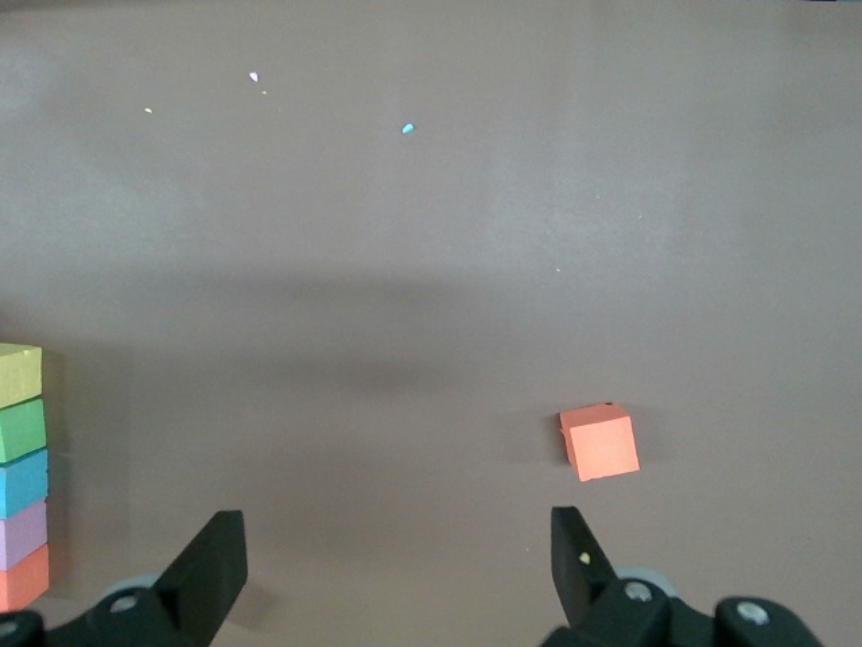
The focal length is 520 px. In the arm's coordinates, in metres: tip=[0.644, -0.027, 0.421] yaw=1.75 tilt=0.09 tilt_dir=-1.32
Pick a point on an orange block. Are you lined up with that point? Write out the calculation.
Orange block: pixel (597, 432)
Going straight down, the gripper lands at: (455, 332)
Error right in the picture ≈ 0.145 m
Error up in the picture ≈ -0.094 m
Picture right, in the arm's axes = (cos(yaw), sin(yaw)) = (cos(1.75), sin(1.75)) = (-0.178, 0.984)
Picture up, in the arm's axes = (-sin(yaw), cos(yaw)) = (-0.984, -0.178)
Move = error right × picture right + error up × picture up = 0.145 × (-0.178, 0.984) + (-0.094) × (-0.984, -0.178) = (0.067, 0.159) m
New position = tip + move = (0.644, -0.027) + (0.067, 0.159) = (0.711, 0.132) m
Length of the move = √(0.067² + 0.159²) = 0.173 m
Lined up (within 0.02 m)? 0.173 ≥ 0.02, so no
